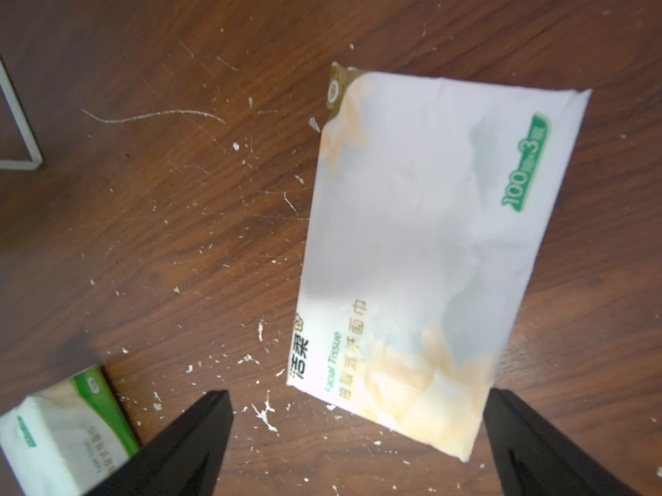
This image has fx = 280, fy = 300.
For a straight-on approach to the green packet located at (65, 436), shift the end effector 24.8 centimetres left and 15.6 centimetres down.
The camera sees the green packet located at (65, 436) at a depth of 24.2 centimetres.
